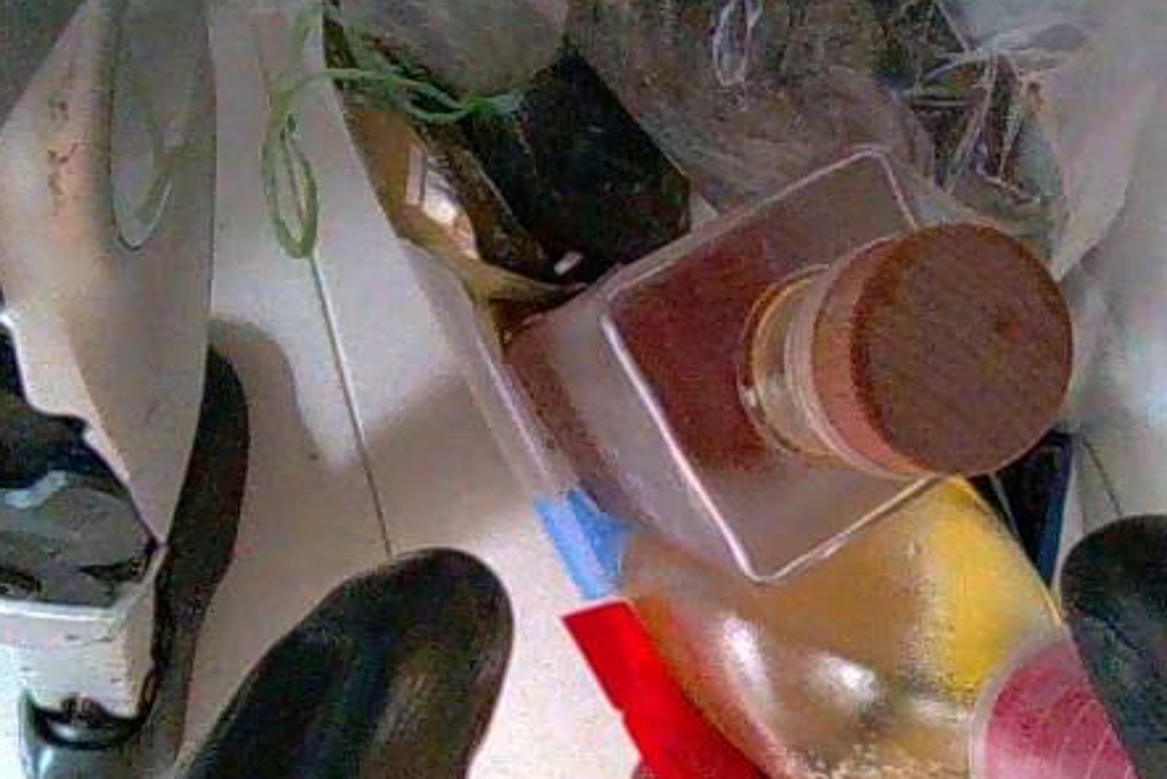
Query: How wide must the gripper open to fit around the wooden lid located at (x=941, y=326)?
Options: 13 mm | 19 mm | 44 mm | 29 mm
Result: 29 mm
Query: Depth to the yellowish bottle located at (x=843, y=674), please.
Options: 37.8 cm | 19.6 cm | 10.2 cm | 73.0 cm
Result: 19.6 cm
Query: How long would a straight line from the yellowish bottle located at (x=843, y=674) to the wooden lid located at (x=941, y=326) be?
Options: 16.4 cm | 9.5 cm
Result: 9.5 cm
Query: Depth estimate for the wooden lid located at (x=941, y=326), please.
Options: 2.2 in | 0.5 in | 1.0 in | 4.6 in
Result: 4.6 in
